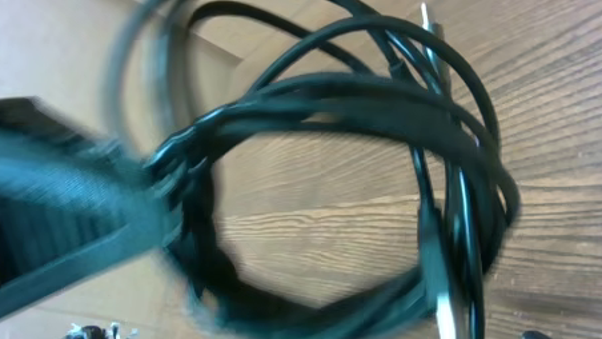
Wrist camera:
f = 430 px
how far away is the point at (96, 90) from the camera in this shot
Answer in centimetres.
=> 90
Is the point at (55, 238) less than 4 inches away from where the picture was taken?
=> nope
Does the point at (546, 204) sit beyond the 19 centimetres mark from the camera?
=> yep
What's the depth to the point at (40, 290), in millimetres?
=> 136
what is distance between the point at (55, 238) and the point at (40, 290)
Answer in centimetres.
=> 2
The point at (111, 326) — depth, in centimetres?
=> 84
